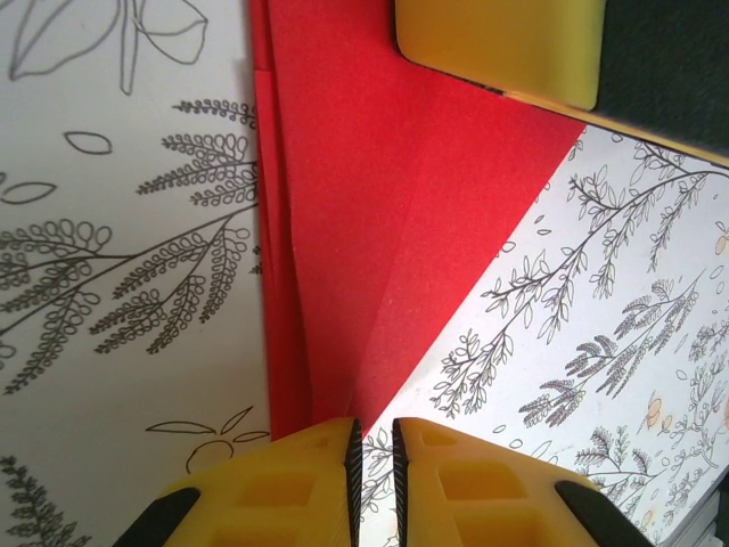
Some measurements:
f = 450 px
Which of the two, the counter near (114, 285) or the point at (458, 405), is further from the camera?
point at (458, 405)
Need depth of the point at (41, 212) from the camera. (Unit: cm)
6.1
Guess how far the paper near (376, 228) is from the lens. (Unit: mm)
89
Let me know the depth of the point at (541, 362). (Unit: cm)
13.3
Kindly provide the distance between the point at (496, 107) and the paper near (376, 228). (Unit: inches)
1.6
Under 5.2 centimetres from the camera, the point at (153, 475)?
no
